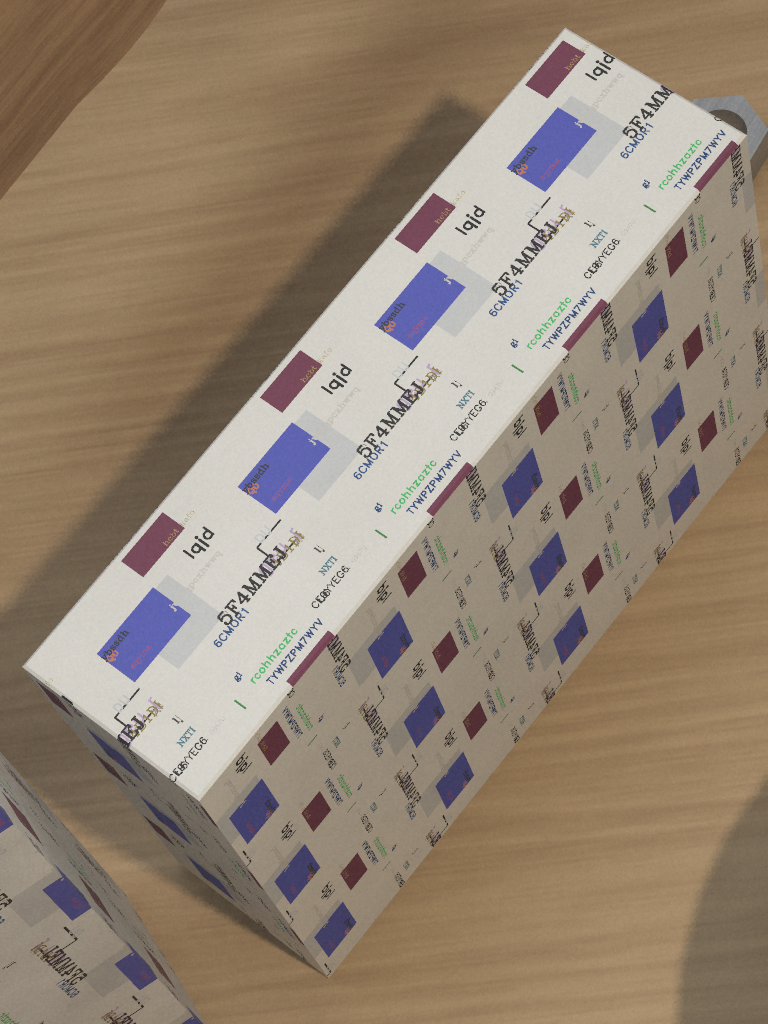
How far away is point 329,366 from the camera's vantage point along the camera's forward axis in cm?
73.5

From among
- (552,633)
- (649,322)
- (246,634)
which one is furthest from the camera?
(552,633)

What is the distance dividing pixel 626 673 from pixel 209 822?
185 mm

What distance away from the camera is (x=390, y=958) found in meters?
0.842

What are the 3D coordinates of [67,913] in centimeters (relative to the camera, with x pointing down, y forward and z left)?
(9.5, 70.9, 7.5)

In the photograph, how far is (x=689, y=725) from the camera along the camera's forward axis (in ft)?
2.802

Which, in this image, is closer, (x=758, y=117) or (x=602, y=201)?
(x=602, y=201)

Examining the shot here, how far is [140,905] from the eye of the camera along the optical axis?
2.824ft

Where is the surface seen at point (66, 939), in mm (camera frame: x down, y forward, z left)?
(103, 720, 76)

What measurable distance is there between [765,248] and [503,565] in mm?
188

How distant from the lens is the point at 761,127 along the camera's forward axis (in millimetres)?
912

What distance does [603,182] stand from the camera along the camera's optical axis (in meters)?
0.742

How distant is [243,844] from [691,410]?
18.4 centimetres

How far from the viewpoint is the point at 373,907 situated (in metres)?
0.839

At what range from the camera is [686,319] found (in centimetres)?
78.0

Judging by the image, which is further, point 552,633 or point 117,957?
point 552,633

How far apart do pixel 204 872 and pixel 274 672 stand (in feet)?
0.478
